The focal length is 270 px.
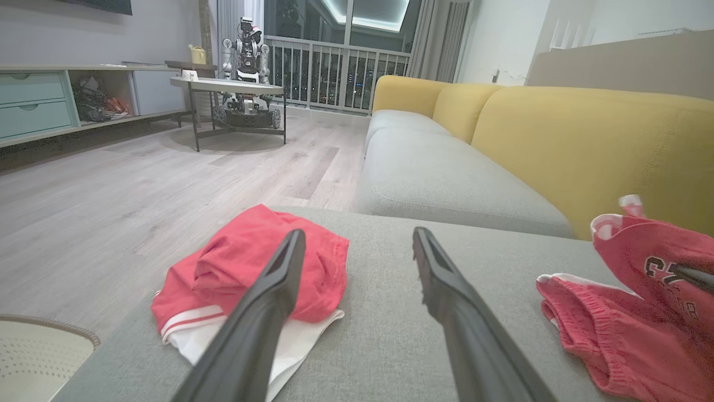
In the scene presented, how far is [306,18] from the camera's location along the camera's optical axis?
3.15 meters

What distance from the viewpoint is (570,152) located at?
775 millimetres

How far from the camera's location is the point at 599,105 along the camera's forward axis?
720 millimetres

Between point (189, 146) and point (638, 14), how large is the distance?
8.495 ft

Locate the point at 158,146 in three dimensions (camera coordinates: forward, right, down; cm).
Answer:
(181.6, -131.6, -31.6)

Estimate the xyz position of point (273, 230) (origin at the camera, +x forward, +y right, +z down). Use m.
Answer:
(0.275, -0.081, 0.037)

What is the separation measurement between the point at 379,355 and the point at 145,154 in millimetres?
1961

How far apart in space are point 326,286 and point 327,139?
2.31 meters

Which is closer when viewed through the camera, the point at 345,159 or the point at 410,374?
the point at 410,374

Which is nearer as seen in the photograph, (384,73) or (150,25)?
(150,25)

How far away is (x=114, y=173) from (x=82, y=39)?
1040 mm

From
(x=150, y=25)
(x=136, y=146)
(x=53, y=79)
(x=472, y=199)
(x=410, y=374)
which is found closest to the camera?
(x=410, y=374)

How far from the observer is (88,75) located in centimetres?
169.6

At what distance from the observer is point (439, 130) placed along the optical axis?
1692mm

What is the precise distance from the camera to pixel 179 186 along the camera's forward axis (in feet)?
4.34

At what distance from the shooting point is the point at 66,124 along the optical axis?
4.680 ft

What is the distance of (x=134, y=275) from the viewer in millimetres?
778

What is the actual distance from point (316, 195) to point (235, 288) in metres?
1.18

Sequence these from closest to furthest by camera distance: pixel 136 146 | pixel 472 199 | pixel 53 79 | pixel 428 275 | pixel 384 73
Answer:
1. pixel 428 275
2. pixel 472 199
3. pixel 53 79
4. pixel 136 146
5. pixel 384 73

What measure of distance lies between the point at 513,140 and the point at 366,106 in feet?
8.32

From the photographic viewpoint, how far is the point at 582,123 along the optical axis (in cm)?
75.3

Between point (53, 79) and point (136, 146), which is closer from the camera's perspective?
point (53, 79)

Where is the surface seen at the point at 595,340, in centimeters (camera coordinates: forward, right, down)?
(24.3, 22.5, 13.8)
